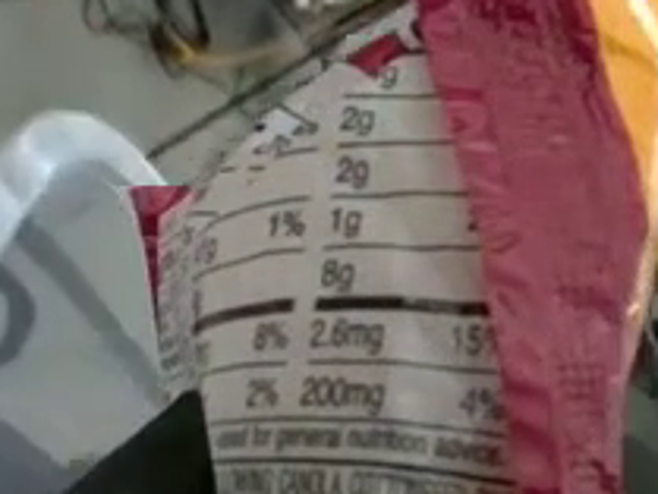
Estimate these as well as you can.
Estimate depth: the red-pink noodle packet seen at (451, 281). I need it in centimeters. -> ~8.2 cm
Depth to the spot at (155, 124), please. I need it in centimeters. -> ~231.5 cm
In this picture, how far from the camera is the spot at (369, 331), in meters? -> ~0.082 m
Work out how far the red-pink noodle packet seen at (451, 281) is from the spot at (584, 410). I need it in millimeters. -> ~14 mm
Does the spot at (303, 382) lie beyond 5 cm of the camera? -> yes
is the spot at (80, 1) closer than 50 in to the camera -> no
